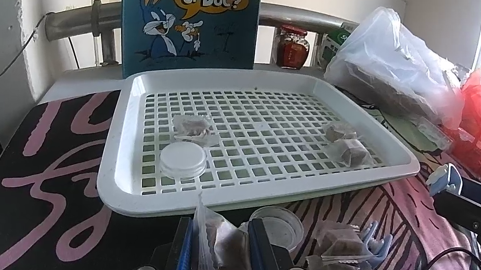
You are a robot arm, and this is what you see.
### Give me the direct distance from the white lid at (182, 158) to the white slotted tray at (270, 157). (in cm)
The distance is about 9cm.

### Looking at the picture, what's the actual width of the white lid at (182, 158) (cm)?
About 4cm.

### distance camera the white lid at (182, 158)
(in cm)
Roughly 20cm.

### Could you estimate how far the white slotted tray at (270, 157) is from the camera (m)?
Approximately 0.24m.

